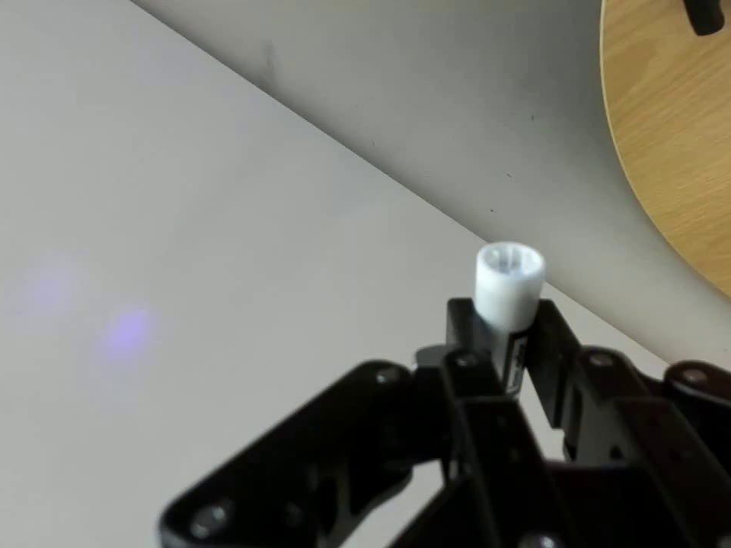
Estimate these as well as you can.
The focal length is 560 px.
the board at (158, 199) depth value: 15 inches
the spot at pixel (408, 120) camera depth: 21 inches
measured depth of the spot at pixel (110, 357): 13 inches
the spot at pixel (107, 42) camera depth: 17 inches
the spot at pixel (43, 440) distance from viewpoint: 12 inches
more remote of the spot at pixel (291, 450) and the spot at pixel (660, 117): The spot at pixel (660, 117)
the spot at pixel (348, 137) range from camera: 20 inches
